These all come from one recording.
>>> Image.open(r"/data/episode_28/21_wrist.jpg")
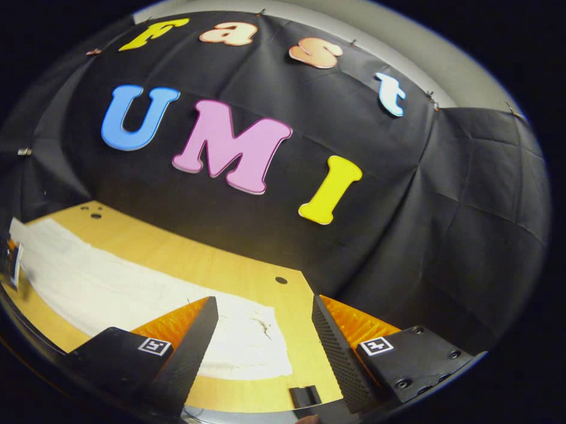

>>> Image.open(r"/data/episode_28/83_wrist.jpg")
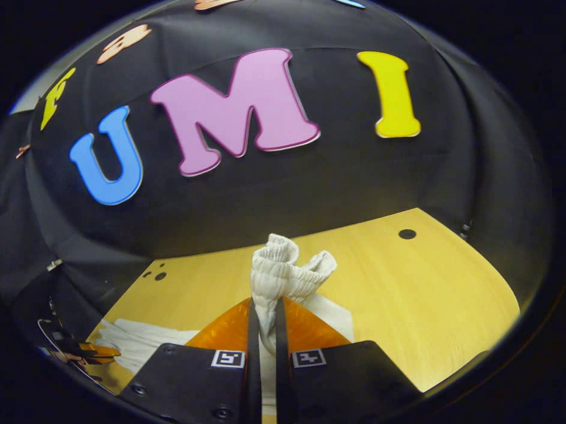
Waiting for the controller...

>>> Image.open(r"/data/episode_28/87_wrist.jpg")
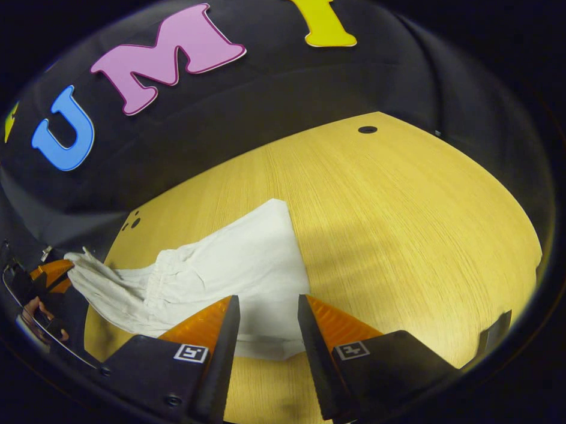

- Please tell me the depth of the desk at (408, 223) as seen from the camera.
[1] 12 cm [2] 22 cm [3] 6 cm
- 2
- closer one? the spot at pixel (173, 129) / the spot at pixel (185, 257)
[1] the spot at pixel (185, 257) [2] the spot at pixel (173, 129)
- 1
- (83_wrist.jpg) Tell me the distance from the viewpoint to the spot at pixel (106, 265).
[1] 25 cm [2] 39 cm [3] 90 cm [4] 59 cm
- 4
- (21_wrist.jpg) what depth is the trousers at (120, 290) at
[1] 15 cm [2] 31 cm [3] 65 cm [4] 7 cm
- 2
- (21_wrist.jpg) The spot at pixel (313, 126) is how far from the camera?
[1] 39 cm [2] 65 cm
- 2
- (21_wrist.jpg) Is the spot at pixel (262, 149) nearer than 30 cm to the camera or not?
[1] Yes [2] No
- 2
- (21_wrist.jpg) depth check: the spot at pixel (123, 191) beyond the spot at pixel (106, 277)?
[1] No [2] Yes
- 2
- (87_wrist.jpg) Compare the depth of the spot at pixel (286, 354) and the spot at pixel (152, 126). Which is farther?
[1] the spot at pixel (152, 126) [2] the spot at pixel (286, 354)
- 1
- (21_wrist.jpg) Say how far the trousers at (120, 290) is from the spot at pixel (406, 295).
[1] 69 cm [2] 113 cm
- 2
